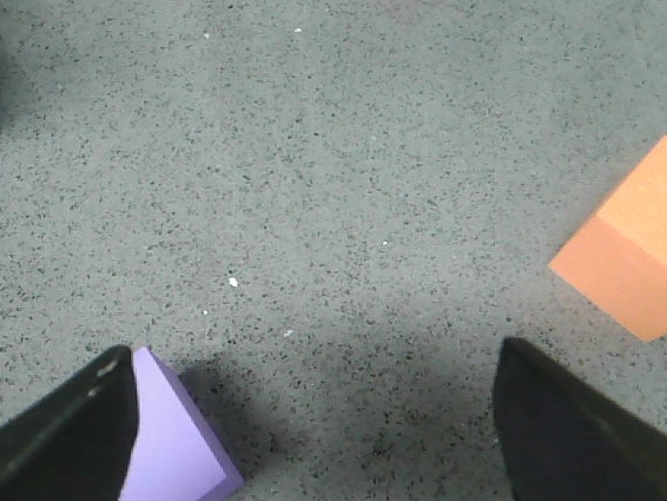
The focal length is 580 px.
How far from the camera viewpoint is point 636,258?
259 millimetres

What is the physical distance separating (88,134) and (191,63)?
7.7cm

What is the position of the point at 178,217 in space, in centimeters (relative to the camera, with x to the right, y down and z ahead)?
(-8.5, -1.8, 31.6)

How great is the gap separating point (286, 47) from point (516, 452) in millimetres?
316

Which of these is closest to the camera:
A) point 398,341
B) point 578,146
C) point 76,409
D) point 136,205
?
point 76,409

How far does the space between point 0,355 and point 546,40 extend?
0.364m

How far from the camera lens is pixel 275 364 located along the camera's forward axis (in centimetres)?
28.8

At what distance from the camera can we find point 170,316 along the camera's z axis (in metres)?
0.295

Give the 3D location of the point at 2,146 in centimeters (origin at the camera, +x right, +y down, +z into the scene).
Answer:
(-19.0, -6.0, 32.9)

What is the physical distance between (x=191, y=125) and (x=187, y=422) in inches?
7.33

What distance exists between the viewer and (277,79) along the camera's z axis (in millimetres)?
355

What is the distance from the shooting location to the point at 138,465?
21.2cm

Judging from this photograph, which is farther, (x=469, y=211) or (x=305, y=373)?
(x=469, y=211)

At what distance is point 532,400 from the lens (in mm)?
94

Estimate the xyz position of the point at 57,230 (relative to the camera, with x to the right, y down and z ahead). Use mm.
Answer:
(-149, -11, 310)

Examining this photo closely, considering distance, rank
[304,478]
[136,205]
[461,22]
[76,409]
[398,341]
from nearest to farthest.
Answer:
[76,409]
[304,478]
[398,341]
[136,205]
[461,22]

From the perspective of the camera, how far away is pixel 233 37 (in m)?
0.366

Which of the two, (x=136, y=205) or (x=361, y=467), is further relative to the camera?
(x=136, y=205)

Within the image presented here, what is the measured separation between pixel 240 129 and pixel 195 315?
0.115m

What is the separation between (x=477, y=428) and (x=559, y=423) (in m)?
0.206

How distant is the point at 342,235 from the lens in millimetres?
316

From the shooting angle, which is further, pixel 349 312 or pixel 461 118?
pixel 461 118

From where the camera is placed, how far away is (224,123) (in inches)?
13.41
